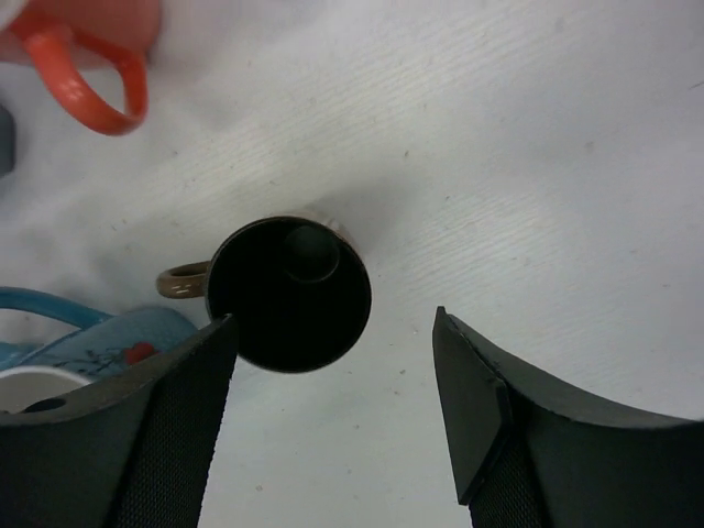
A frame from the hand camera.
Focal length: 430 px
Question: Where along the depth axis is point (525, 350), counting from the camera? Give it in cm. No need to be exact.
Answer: Roughly 27 centimetres from the viewpoint.

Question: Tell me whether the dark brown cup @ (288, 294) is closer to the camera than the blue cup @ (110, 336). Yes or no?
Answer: No.

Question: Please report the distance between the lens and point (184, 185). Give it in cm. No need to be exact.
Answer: Approximately 25 centimetres.

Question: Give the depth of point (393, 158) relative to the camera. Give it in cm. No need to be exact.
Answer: Maybe 24 centimetres.

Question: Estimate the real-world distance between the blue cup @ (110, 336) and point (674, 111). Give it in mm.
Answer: It's about 313 millimetres.

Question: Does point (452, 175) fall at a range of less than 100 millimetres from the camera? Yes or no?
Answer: No.

